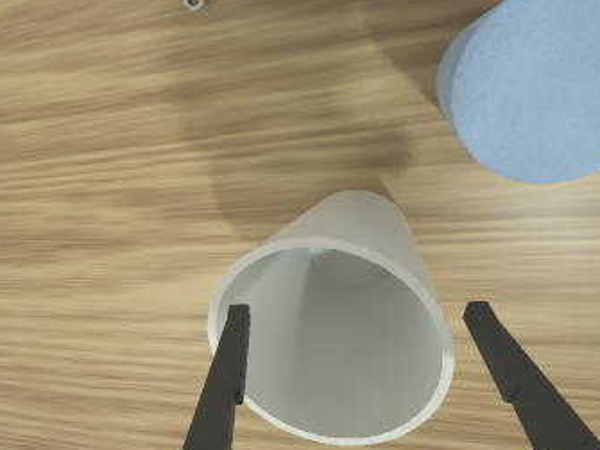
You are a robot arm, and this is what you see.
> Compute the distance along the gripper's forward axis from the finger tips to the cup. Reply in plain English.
4.3 centimeters more.
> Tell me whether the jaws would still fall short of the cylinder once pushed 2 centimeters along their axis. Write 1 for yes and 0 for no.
0
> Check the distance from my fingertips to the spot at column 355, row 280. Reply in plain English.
8.9 centimeters, roughly.
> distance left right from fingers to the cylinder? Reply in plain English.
4.1 centimeters right, roughly.
